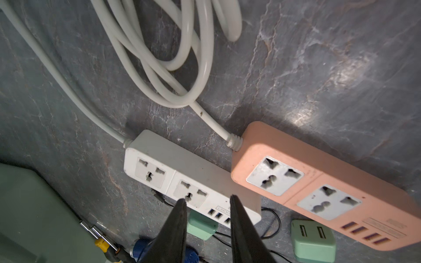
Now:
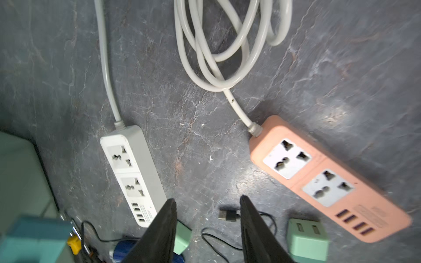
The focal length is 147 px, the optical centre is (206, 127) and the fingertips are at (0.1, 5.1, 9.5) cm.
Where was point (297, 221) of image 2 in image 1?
[301, 222]
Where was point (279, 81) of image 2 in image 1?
[254, 80]
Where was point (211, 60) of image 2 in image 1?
[163, 71]
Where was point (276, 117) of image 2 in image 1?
[258, 124]
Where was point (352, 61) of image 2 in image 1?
[354, 37]
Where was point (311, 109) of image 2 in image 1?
[301, 108]
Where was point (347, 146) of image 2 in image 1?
[353, 146]
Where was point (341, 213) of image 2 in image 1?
[348, 225]
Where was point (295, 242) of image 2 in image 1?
[298, 246]
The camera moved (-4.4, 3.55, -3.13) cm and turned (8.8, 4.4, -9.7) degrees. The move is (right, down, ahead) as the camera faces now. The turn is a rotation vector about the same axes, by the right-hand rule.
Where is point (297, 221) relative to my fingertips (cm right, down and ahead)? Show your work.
In image 1: (301, 222)
Lens distortion: small
Without the rotation = (301, 222) rotated by (-8.8, -4.4, 9.7) degrees = (276, 268)
Parallax in y = 268 - 221 = 47 px
Pixels from centre = 268 - 127 = 141 px
Depth = (focal length * move down - pixels from centre * move ahead) / parallax = (147 * 3.55 - 141 * (-3.13)) / 47 = (521.85 - (-441.33)) / 47 = 963.18 / 47 = 20.5 cm
Right of the camera ~ 12.7 cm
Down from the camera ~ 12.2 cm
From the fingertips = (right, down, depth) - fingertips = (12.7, 12.2, 20.5) - (0.1, 5.1, 9.5) = (12.6, 7.1, 11.0) cm
Is that point where the fingertips would close? no
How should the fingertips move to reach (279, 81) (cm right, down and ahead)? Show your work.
In image 1: (254, 80)
Lens distortion: small
Without the rotation = (254, 80) rotated by (-8.8, -4.4, 9.7) degrees = (245, 112)
Parallax in x = 245 - 279 = -34 px
Pixels from centre = 245 - 206 = 39 px
Depth = (focal length * move right - pixels from centre * move ahead) / parallax = (147 * (-4.4) - 39 * (-3.13)) / (-34) = (-646.8 - (-122.07)) / (-34) = -524.73 / (-34) = 15.4 cm
Right of the camera ~ 7.6 cm
Down from the camera ~ -4.5 cm
From the fingertips = (right, down, depth) - fingertips = (7.6, -4.5, 15.4) - (0.1, 5.1, 9.5) = (7.5, -9.6, 5.9) cm
Is that point where the fingertips would close? no
